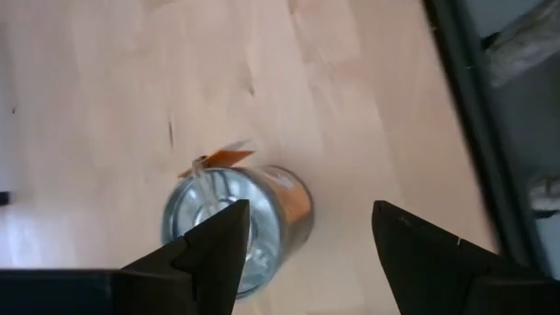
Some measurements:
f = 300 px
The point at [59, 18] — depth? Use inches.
roughly 12.9 in

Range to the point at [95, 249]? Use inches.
roughly 12.0 in

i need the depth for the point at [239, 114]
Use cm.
roughly 26.3 cm

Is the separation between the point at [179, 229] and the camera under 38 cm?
yes

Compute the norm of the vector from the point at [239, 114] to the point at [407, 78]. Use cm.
roughly 13.9 cm

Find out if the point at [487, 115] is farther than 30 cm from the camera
no

